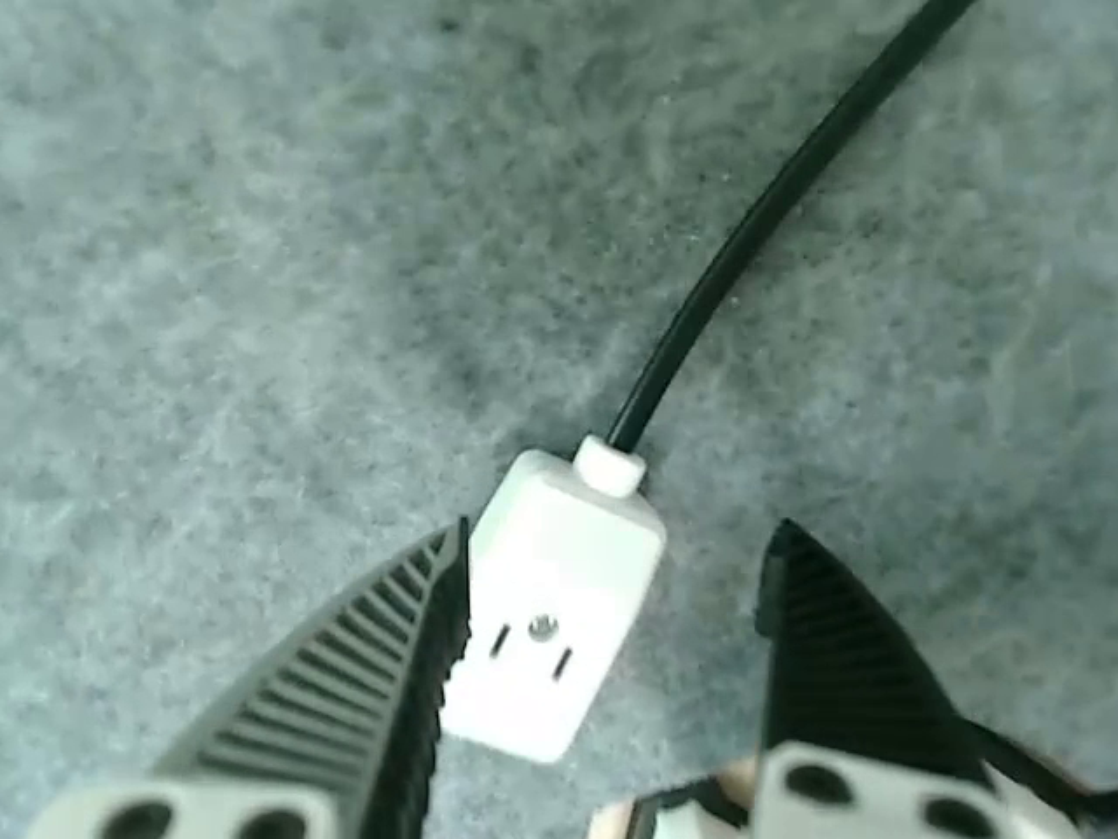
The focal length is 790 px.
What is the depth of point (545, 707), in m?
0.14
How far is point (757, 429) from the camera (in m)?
0.15
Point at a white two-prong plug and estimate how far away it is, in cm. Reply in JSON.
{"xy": [565, 542], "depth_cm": 13.3}
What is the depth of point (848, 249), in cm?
13.4
